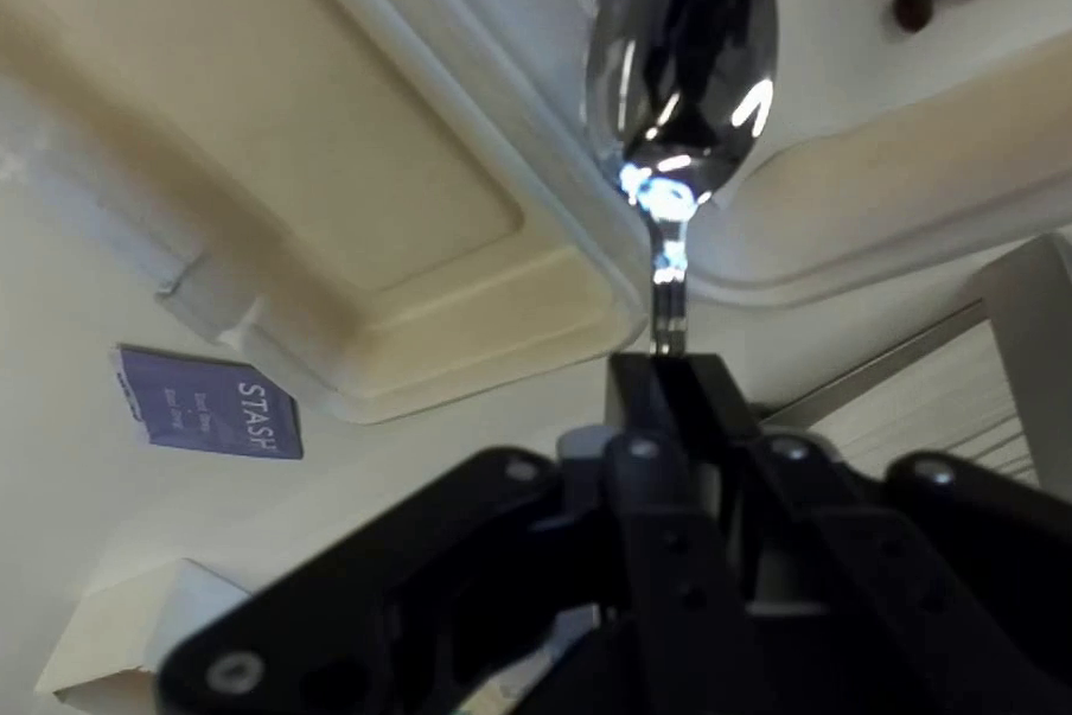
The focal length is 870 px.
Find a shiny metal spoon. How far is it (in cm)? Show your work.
Position in the image: (684, 26)
Edges: (586, 116), (762, 130)
Apparent size = √((762 - 586)² + (130 - 116)²) = 177 px
True size ≈ 3.4 cm
Distance from the camera = focal length · true size / apparent size = 870 · 3.4 / 177 = 16.7 cm
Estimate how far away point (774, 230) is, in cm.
24.8
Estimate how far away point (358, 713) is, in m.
0.086
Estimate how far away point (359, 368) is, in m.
0.345
